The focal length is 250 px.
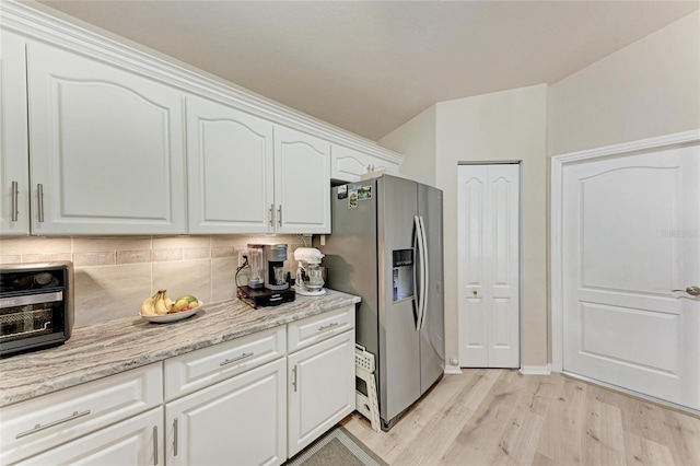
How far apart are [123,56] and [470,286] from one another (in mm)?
3028

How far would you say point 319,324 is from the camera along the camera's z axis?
1.66 m

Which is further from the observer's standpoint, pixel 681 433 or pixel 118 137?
pixel 681 433

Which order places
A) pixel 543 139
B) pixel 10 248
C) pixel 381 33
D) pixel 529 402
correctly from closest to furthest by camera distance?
pixel 10 248 → pixel 381 33 → pixel 529 402 → pixel 543 139

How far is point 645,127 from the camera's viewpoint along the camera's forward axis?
2.00 m

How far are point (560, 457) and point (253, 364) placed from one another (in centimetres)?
196

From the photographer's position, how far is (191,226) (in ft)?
4.66

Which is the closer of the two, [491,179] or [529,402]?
[529,402]

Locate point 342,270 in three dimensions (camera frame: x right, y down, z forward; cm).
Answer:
(-6, 31, 204)

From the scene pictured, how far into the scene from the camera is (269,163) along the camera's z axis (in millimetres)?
1748

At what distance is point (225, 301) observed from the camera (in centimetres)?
183

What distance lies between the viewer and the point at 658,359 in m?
2.01

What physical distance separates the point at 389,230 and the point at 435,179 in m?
1.09

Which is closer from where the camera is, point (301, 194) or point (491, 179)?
point (301, 194)

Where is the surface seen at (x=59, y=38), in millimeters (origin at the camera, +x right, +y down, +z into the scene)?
(-1211, -810, 1050)

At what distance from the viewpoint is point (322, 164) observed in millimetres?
2061

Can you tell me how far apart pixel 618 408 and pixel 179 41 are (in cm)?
410

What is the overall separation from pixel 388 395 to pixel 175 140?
208cm

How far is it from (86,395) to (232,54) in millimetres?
1976

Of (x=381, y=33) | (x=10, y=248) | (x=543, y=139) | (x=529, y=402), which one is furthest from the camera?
(x=543, y=139)

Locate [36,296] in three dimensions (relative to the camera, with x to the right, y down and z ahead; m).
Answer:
(-1.25, 0.26, 1.00)

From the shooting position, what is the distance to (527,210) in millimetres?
2475

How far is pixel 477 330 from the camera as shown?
2.57 metres
